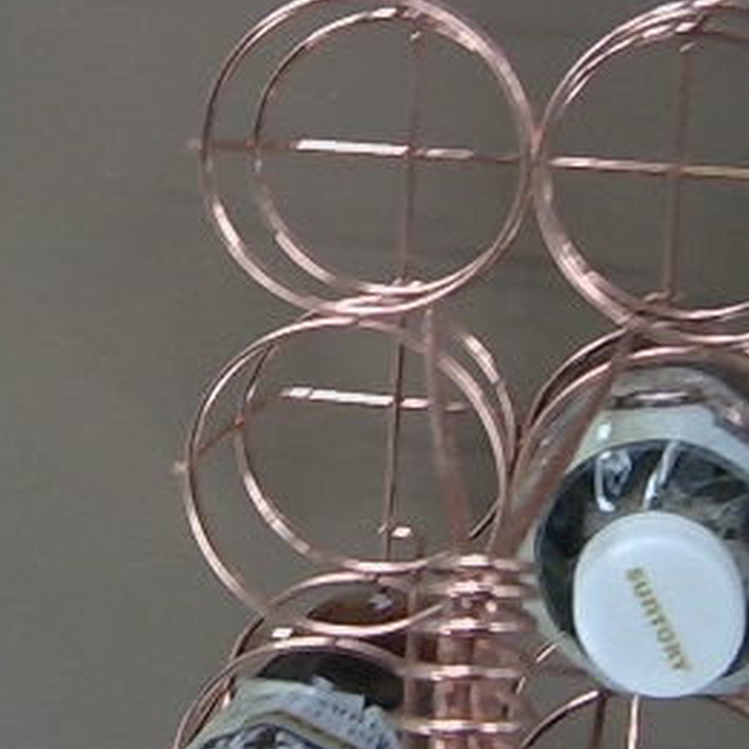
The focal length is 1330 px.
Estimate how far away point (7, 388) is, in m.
0.552
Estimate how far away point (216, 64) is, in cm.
53.9
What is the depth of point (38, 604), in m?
0.553
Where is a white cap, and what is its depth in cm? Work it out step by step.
Position in the image: (658, 586)
Endpoints: (575, 604), (744, 604)
Span in the image = 744 - 575 = 169 px
Physical span ≈ 3.7 cm
Depth = focal length × physical span / span in the image = 1330 × 3.7 / 169 = 29.1 cm
